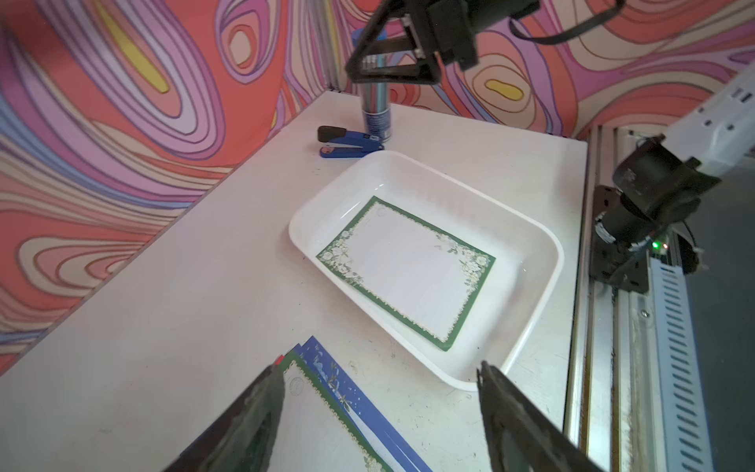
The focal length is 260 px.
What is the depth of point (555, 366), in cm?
33.1
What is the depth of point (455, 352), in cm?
34.6
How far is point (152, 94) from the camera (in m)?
0.483
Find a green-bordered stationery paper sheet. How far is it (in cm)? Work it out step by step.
Location: (418, 271)
Opposite edges: (350, 221), (471, 306)
Size in pixels = sqrt((471 - 350)^2 + (306 - 221)^2) = 148 px
Actual size ≈ 24.4 cm
Depth = focal length * actual size / size in pixels = 260 * 24.4 / 148 = 42.9 cm
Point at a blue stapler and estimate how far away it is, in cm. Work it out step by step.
Location: (352, 143)
Opposite edges: (320, 141), (381, 141)
Size in pixels = 381 - 320 = 61 px
Actual size ≈ 14.0 cm
Depth = focal length * actual size / size in pixels = 260 * 14.0 / 61 = 59.7 cm
